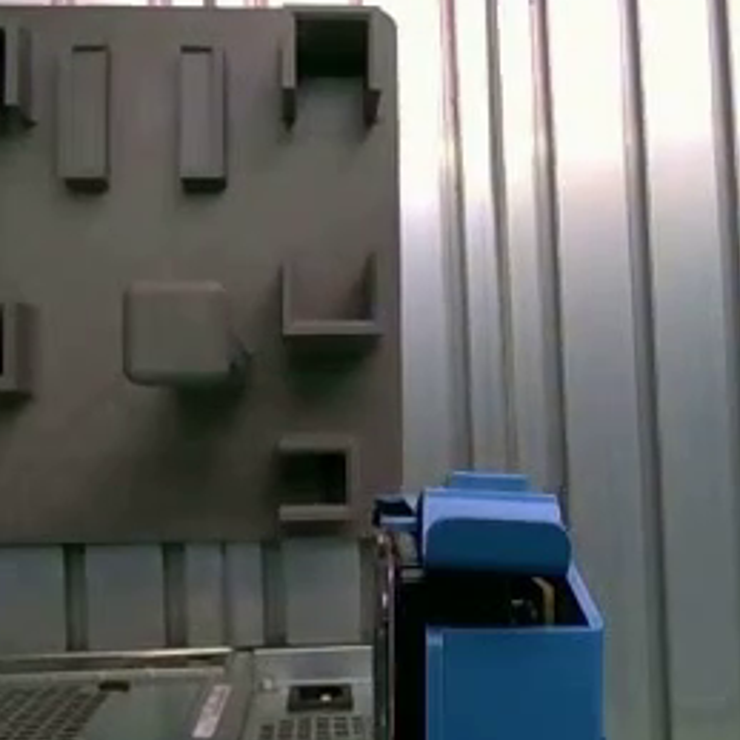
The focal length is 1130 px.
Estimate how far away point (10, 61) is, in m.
0.434
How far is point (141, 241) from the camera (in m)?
0.452
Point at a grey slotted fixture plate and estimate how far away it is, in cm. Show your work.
Location: (141, 221)
Endpoints: (134, 10), (134, 541)
Size in the image = 541 − 10 = 531 px
Physical size ≈ 21.4 cm
Depth = focal length × physical size / size in the image = 1130 × 21.4 / 531 = 45.5 cm
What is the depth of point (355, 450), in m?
0.426
